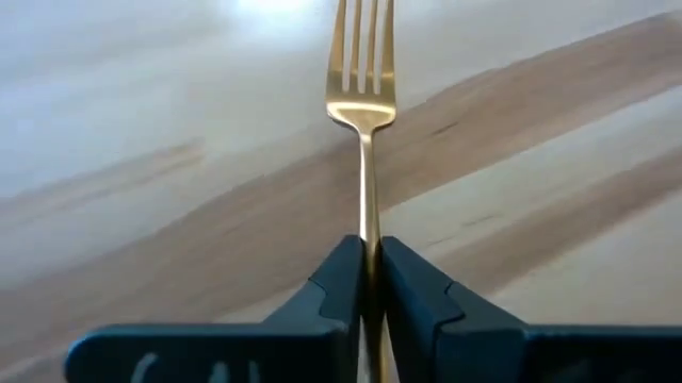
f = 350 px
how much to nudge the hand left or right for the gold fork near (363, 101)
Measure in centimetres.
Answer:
0.3 centimetres to the left
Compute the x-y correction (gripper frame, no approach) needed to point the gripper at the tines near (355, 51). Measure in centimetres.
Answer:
0.6 centimetres to the left, then 6.2 centimetres up
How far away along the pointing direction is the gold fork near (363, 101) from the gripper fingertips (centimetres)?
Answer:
3.8 centimetres
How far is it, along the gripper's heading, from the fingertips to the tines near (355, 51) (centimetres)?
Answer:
5.5 centimetres
